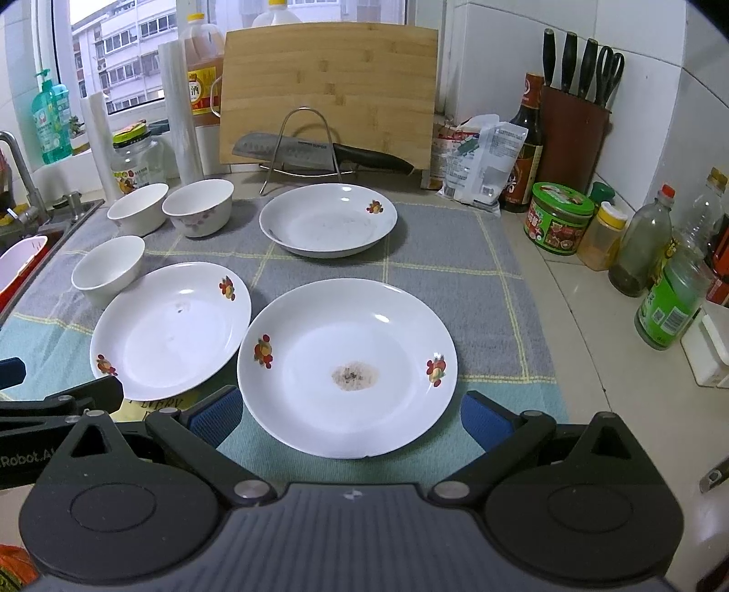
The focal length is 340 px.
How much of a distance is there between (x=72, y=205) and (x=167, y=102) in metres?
0.324

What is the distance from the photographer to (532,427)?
78 millimetres

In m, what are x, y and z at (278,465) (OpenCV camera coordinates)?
(-0.055, 0.115, 0.230)

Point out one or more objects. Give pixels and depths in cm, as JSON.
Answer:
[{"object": "cloth", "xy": [456, 283], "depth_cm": 37.7}]

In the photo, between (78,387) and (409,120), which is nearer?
(78,387)

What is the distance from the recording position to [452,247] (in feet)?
1.402

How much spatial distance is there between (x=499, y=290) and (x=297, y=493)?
0.367m

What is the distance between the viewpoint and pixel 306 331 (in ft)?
1.026

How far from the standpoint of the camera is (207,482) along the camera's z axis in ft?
0.183

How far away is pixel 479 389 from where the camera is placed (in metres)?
0.278

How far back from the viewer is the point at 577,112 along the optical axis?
37.1 centimetres

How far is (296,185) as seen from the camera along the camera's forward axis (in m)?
0.558

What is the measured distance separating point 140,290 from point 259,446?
0.229m

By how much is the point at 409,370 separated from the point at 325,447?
0.329 feet

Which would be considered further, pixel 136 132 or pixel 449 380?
pixel 136 132

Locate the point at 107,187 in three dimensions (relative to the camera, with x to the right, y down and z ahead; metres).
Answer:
(-0.515, -0.260, 0.538)

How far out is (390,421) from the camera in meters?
0.251

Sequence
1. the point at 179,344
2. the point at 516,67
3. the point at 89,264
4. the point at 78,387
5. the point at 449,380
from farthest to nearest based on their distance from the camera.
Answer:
the point at 516,67 → the point at 89,264 → the point at 179,344 → the point at 449,380 → the point at 78,387
